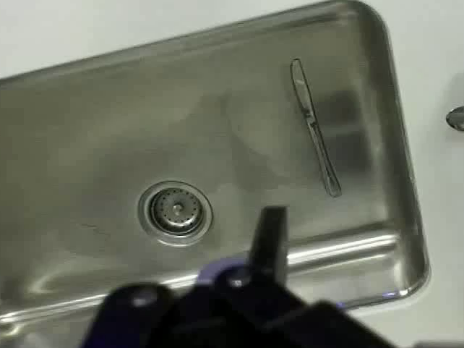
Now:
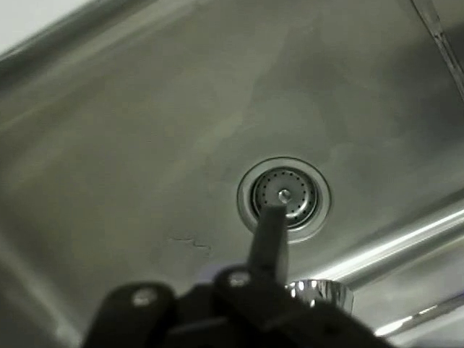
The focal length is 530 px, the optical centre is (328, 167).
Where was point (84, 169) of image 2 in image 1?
[21, 156]
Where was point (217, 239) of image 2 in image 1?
[117, 230]
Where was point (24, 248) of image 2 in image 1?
out of view
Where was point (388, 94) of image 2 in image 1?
[269, 156]
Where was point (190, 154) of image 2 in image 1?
[108, 164]
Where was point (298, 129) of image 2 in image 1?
[197, 165]
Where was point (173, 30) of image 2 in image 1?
[114, 74]
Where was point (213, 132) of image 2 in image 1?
[130, 152]
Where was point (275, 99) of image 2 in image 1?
[183, 140]
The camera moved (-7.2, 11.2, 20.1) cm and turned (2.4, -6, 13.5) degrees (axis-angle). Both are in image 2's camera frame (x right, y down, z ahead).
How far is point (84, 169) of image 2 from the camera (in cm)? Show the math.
Same point in image 1: (21, 156)
Lens distortion: small
Without the rotation = (21, 156) rotated by (-2.4, 6, -13.5) degrees = (98, 240)
Disparity in y = 240 - 169 = 71 px
Pixels from centre = 240 - 167 = 73 px
Depth = (focal length * move down - pixels from centre * move ahead) / disparity = (530 * 11.2 - 73 * 20.1) / 71 = (5936 - 1467.3) / 71 = 4468.7 / 71 = 62.9 cm
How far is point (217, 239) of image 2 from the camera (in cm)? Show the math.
Same point in image 1: (117, 230)
Lens distortion: small
Without the rotation = (117, 230) rotated by (-2.4, 6, -13.5) degrees = (199, 290)
Disparity in y = 290 - 239 = 51 px
Pixels from centre = 290 - 167 = 123 px
Depth = (focal length * move down - pixels from centre * move ahead) / disparity = (530 * 11.2 - 123 * 20.1) / 51 = (5936 - 2472.3) / 51 = 3463.7 / 51 = 67.9 cm
